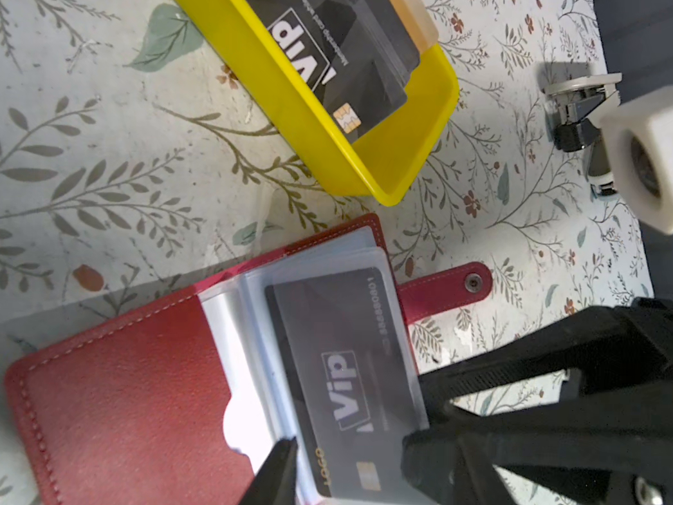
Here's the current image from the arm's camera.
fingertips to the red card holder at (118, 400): 9 cm.
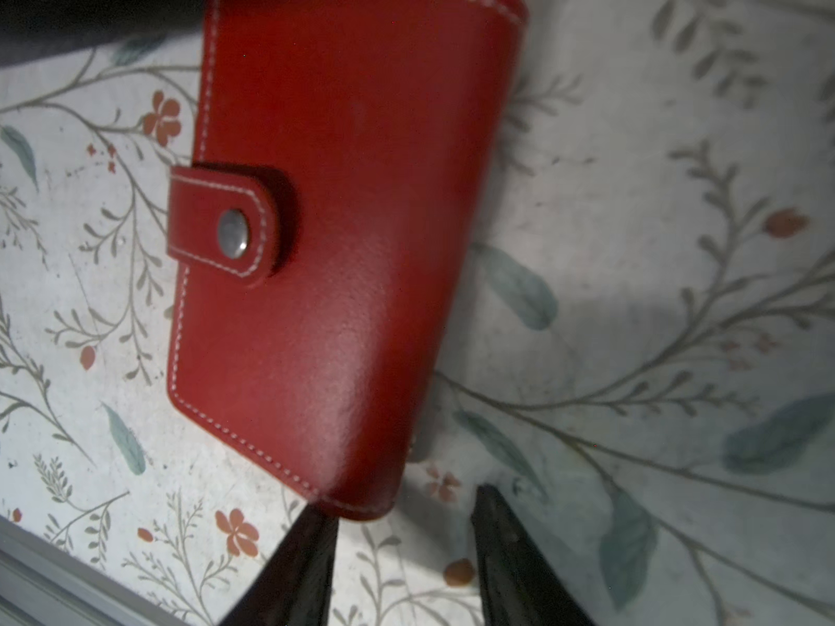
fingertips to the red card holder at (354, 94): 9 cm.
